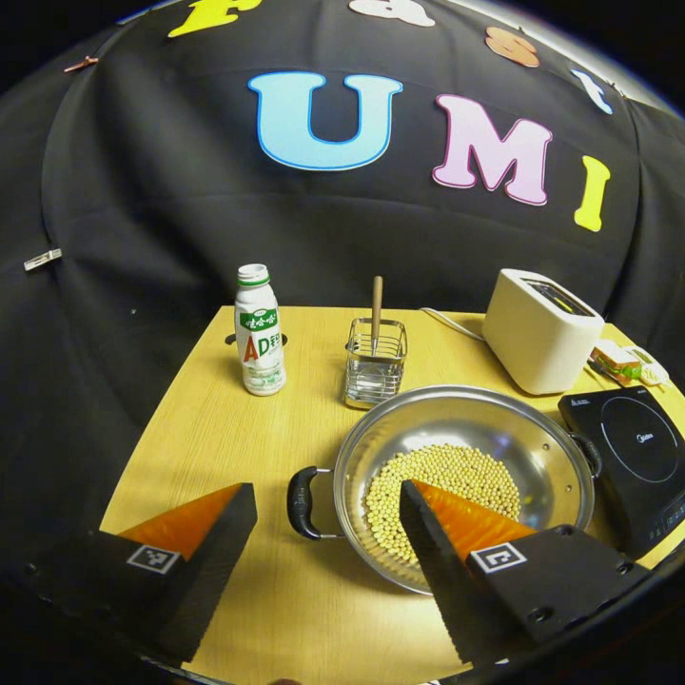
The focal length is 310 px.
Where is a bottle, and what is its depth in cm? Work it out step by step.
Location: (259, 334)
Edge pixels: (235, 333), (280, 327)
Apparent size = sqrt((280 - 235)**2 + (333 - 327)**2) = 45 px
True size ~ 5.6 cm
Depth = focal length * true size / apparent size = 310 * 5.6 / 45 = 38.6 cm
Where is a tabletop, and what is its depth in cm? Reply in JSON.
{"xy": [212, 428], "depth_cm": 35.8}
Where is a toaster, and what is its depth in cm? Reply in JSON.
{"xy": [540, 328], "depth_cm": 39.4}
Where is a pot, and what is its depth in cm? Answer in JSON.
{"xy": [460, 477], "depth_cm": 29.3}
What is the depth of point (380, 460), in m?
0.301
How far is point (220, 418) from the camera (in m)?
0.374
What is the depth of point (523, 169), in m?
0.538
